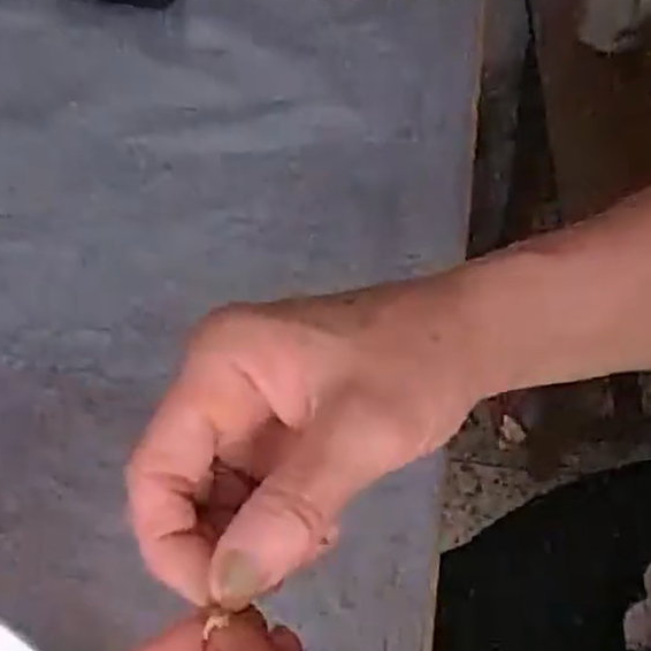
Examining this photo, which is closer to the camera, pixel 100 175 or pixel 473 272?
pixel 473 272

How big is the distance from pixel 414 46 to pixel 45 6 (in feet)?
0.894

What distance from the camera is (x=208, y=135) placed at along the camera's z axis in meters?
0.564

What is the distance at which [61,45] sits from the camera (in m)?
0.605

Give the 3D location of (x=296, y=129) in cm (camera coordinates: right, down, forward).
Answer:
(-2.0, -12.9, 56.2)

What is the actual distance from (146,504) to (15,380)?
0.260 m

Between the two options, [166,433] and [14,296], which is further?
[14,296]

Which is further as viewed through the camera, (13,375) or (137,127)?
(137,127)

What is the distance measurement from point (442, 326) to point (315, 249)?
262 millimetres

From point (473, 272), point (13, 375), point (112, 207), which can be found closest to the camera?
point (473, 272)

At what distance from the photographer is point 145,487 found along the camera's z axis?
0.237 m

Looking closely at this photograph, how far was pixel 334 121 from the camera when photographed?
567 millimetres

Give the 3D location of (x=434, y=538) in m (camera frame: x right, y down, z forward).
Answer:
(0.052, 0.102, 0.396)

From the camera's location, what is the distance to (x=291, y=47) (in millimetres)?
597

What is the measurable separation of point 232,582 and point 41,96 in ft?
1.496

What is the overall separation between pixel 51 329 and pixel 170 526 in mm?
279

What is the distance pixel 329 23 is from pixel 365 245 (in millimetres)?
195

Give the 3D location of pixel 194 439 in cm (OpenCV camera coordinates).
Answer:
(-3.8, 3.3, 24.2)

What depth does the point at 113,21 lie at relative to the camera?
0.616m

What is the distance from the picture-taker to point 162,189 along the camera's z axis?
1.768 ft

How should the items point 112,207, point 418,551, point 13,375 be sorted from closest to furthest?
point 418,551
point 13,375
point 112,207

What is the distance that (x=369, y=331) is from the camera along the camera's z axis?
0.250 m

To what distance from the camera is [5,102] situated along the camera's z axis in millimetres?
580
